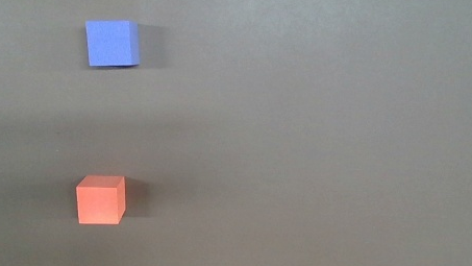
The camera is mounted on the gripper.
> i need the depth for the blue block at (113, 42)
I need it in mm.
Somewhere near 556 millimetres.
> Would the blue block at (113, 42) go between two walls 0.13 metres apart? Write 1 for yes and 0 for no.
1
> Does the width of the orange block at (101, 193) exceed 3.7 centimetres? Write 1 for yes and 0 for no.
1
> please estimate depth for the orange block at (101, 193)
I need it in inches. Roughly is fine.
Looks like 24 inches.
